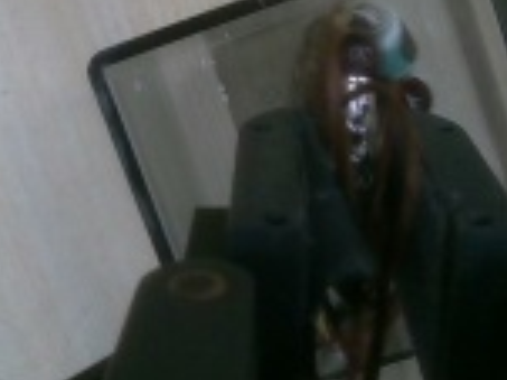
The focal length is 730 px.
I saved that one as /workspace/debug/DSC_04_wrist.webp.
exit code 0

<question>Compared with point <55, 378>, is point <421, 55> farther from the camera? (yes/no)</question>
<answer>No</answer>
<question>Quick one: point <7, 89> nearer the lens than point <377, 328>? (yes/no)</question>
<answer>No</answer>
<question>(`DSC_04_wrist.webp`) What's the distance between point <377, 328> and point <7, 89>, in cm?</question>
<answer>9.4 centimeters</answer>
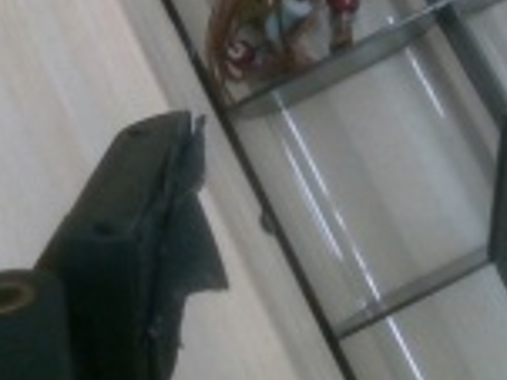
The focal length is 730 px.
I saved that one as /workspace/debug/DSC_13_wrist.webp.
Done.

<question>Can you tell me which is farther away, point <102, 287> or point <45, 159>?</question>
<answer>Point <45, 159></answer>
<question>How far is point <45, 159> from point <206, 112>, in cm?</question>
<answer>4.7 centimeters</answer>
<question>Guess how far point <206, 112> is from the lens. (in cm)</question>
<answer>20.0 centimeters</answer>
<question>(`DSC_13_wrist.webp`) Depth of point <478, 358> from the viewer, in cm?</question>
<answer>18.8 centimeters</answer>
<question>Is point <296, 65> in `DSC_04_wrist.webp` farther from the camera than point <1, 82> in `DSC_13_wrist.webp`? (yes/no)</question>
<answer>No</answer>
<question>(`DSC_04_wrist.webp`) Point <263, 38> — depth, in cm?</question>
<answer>14.0 centimeters</answer>
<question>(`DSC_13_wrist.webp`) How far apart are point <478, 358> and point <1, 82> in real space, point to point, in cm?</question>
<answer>14.9 centimeters</answer>
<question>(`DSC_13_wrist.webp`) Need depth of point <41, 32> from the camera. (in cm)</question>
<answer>20.7 centimeters</answer>
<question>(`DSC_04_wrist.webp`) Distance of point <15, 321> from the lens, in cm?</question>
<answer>16.0 centimeters</answer>
